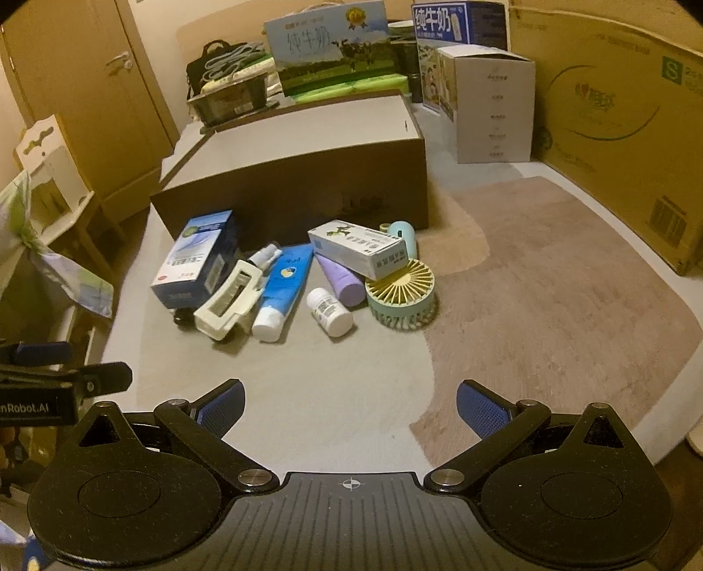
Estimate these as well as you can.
Measure how far the purple tube at (343, 281) and the point at (312, 249) are from each other. It may not be in the frame, in which case answer 'n/a'. 9.8 cm.
Of the two, the point at (596, 140) and the point at (268, 79), which is closest to the camera? The point at (596, 140).
Give an estimate of the distance between the point at (617, 329) and the point at (315, 336). 30.4 cm.
At which pixel can you see the small round fan, and how far away, in centimeters? It may not be in the frame, in which case answer 'n/a'. (402, 294), 28.5 cm
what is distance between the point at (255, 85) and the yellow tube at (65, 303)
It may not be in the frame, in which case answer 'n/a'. n/a
Locate the blue tube with one point. It may not be in the frame, in which case answer 'n/a'. (281, 290)
Can the camera see the long white carton right now? Yes.
